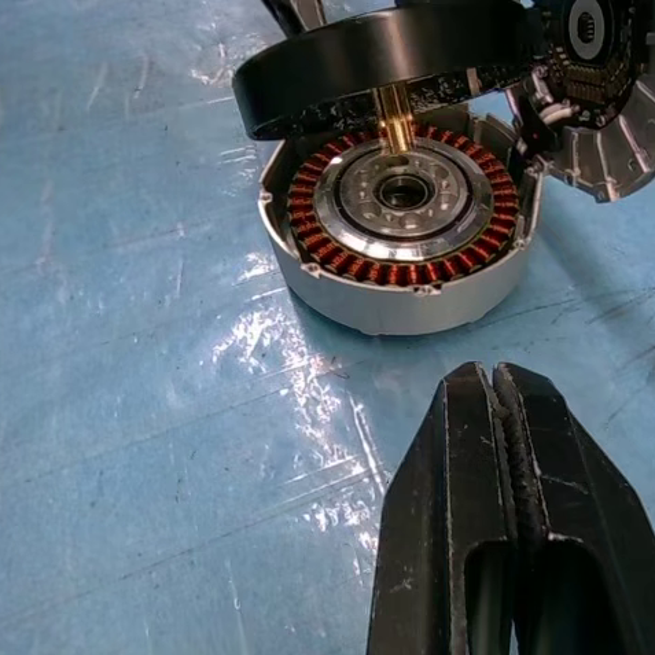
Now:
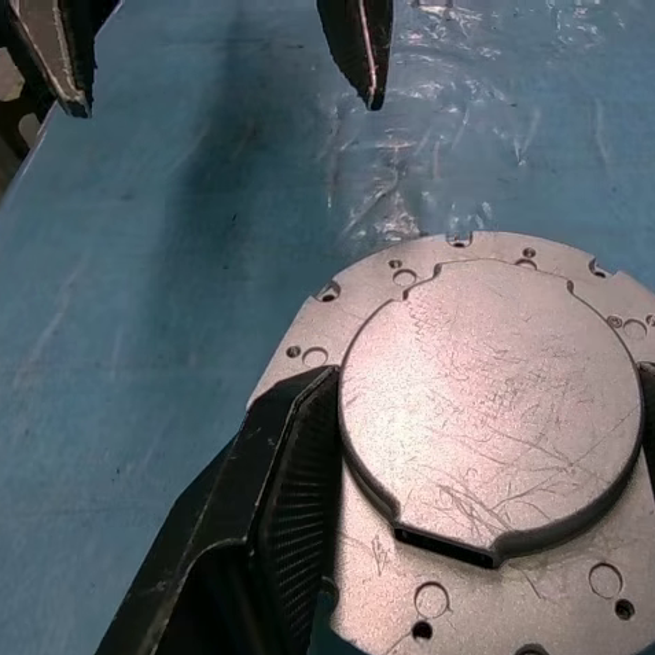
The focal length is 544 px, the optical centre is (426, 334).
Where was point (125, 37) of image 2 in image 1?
out of view
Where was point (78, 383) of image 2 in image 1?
[94, 264]
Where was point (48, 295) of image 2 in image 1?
[28, 216]
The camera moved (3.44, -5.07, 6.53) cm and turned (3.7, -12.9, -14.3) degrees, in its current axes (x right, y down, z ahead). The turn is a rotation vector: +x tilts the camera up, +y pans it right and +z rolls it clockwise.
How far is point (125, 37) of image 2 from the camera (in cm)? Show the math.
In image 1: out of view, so can't triangulate
Depth by eye ~ 28.3 cm
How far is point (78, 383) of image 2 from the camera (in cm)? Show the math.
In image 1: (94, 264)
Lens distortion: small
Corrected for the turn = (94, 264) rotated by (-3.7, 12.9, 14.3) degrees = (265, 247)
Parallax in x = 265 - 78 = 187 px
Pixels from centre = 265 - 426 = -161 px
Depth = (focal length * move right - pixels from centre * move ahead) / parallax = (544 * 3.44 - (-161) * 6.53) / 187 = (1871.36 - (-1051.33)) / 187 = 2922.69 / 187 = 15.6 cm
